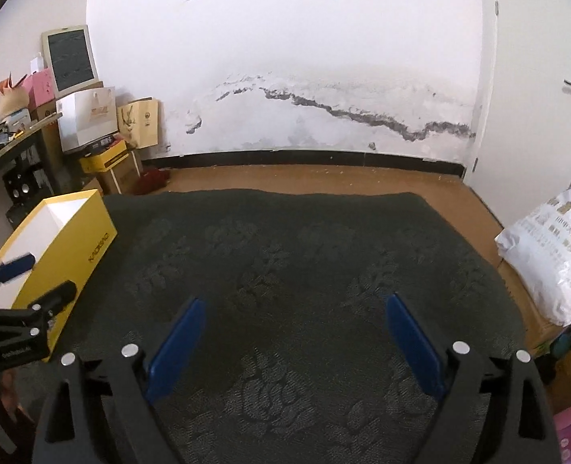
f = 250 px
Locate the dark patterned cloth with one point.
[295, 257]

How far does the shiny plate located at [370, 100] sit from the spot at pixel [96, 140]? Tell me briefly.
I don't see any shiny plate in this image.

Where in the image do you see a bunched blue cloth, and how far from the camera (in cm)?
I don't see the bunched blue cloth anywhere in the frame.

